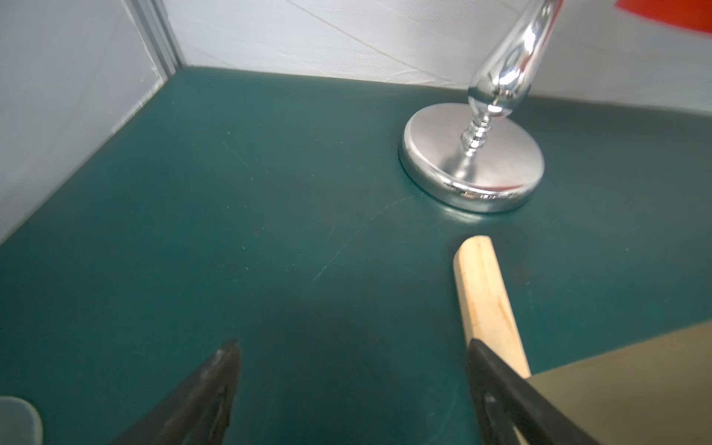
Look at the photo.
Prompt: Depth reading at the spot at (150, 64)? Use metres. Round it. Reply in plain English.
Response: Approximately 0.36 metres.

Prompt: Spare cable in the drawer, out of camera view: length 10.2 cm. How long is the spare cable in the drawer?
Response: 10.2 cm

Prompt: Can you tell if the chrome stand @ (471, 166) is more than 0.1 metres away from the camera? (yes/no)
Response: Yes.

Prompt: How far would I have to move to get from the chrome stand @ (471, 166) to the spot at (455, 315) in a straight line? Use metres. Round it. Reply in plain English.
Response: It comes to 0.13 metres.

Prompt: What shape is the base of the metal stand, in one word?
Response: Round

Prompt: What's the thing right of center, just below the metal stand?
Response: It's a light-colored wooden block.

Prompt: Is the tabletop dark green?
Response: Yes, the tabletop is dark green.

